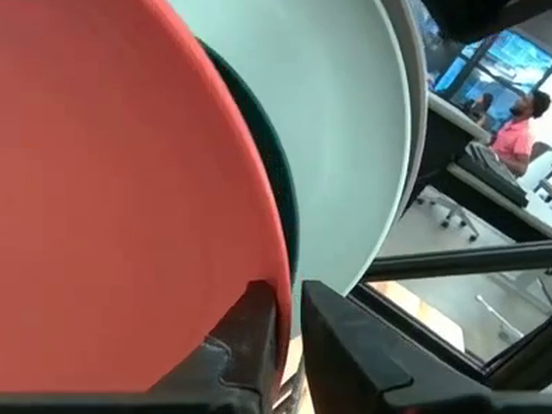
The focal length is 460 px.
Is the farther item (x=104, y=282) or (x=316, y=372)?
(x=104, y=282)

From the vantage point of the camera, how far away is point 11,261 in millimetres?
137

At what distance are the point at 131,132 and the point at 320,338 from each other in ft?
0.215

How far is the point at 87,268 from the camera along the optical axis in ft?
0.436

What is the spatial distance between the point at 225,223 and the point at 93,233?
0.144 feet

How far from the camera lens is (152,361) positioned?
134 mm

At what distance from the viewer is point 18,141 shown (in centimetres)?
11.9

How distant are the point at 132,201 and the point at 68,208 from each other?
0.073 feet

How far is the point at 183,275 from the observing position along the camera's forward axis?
0.123 m

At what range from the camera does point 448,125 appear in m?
0.945

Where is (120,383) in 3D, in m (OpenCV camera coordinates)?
(-0.049, 0.056, 0.139)

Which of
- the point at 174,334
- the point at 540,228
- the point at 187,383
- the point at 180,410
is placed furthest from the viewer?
the point at 540,228

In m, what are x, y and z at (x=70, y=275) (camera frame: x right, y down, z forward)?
(-0.063, 0.021, 0.135)

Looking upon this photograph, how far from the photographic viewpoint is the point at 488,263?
445 mm

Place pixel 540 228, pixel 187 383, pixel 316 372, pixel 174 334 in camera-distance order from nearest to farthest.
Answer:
1. pixel 187 383
2. pixel 316 372
3. pixel 174 334
4. pixel 540 228

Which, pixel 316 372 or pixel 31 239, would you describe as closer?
pixel 316 372

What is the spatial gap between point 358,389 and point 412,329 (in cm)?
50.9

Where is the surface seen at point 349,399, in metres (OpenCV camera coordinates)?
(0.012, 0.031, 0.073)

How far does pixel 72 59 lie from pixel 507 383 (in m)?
0.498

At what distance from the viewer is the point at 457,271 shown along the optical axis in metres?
0.453

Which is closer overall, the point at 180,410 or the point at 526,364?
the point at 180,410

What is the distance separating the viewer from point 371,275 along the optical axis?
1.586ft
